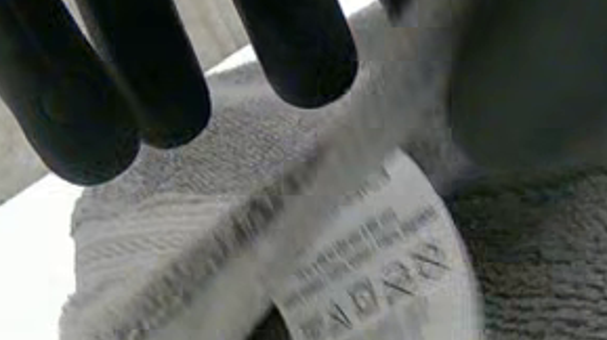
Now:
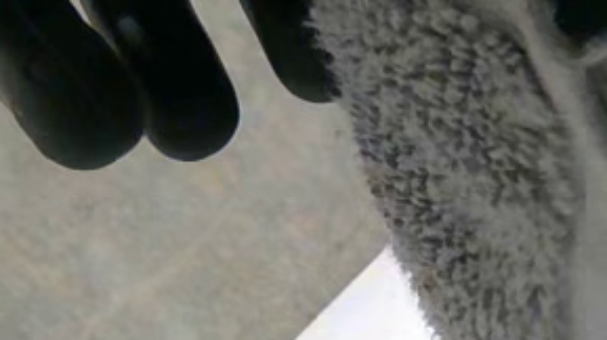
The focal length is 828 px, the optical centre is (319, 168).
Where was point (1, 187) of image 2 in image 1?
out of view
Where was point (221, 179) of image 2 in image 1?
out of view
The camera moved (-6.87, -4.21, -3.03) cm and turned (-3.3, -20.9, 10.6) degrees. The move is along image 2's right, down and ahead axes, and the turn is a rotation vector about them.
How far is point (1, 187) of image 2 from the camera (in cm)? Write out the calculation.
Same point in image 1: out of view, so can't triangulate
Estimated depth ≈ 66.8 cm
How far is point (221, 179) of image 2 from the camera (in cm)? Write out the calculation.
Same point in image 1: out of view, so can't triangulate
Estimated depth ≈ 69.3 cm
